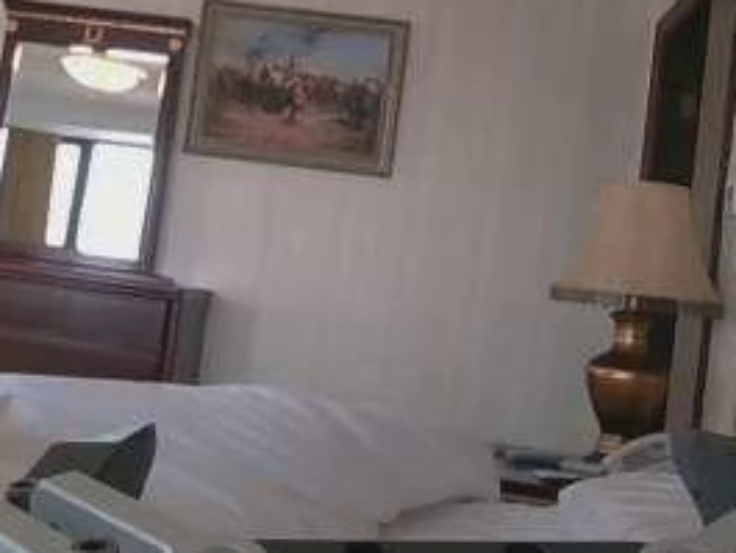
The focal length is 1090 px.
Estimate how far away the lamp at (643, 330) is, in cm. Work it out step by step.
True size ≈ 58.0 cm
Endpoints: (605, 188), (666, 414)
Size in pixels = sqrt((666 - 605)^2 + (414 - 188)^2) = 234 px
Distance = focal length * true size / size in pixels = 1090 * 58.0 / 234 = 270.2 cm
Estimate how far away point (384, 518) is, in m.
1.647
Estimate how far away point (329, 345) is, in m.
4.031
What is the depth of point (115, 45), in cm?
413.5
